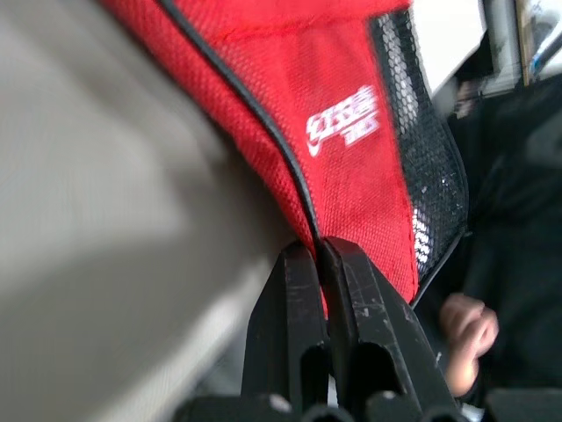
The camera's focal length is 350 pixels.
Which is the closer of the two, the spot at [187, 338] or the white logo at [344, 121]? Pretty sure it's the spot at [187, 338].
Which is the closer of the two, the spot at [354, 107] or the spot at [294, 210]? Pretty sure it's the spot at [294, 210].
Which is the closer of the two, the spot at [385, 318] or the spot at [365, 142]? Pretty sure it's the spot at [385, 318].
Which is the closer of the two, the spot at [183, 142] or the spot at [381, 83]? Pretty sure it's the spot at [183, 142].
Checking: how far is the white logo at [344, 121] from the spot at [294, 210]? They're about 5.1 centimeters apart.
